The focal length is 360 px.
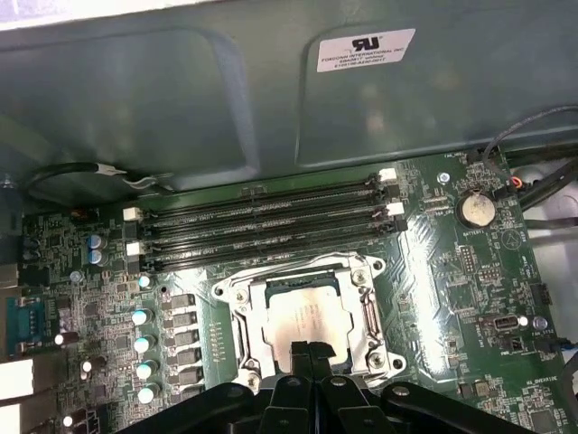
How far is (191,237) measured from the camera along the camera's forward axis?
21.3 cm

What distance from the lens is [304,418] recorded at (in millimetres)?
90

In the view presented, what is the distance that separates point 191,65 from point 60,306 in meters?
0.168

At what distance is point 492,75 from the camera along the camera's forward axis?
14.6 centimetres

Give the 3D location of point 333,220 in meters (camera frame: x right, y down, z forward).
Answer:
(0.028, -0.001, 0.215)

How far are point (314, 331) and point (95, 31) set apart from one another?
0.550 feet

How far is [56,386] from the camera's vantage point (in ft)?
0.645

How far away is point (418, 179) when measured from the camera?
0.223 metres

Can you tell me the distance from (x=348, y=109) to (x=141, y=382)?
0.181m

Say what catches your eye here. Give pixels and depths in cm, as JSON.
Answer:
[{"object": "cpu cover", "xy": [361, 299], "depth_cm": 20.3}]

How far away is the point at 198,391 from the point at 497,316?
0.172 metres

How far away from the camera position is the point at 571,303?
223 mm

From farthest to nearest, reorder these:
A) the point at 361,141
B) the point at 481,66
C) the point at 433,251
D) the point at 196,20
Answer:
the point at 433,251 > the point at 361,141 > the point at 481,66 > the point at 196,20

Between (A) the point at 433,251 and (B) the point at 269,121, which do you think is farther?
(A) the point at 433,251

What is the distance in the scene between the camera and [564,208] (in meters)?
0.237

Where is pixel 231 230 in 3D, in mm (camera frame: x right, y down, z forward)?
(-33, 5, 215)

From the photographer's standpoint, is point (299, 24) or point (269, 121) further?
point (269, 121)

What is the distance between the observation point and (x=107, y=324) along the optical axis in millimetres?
205
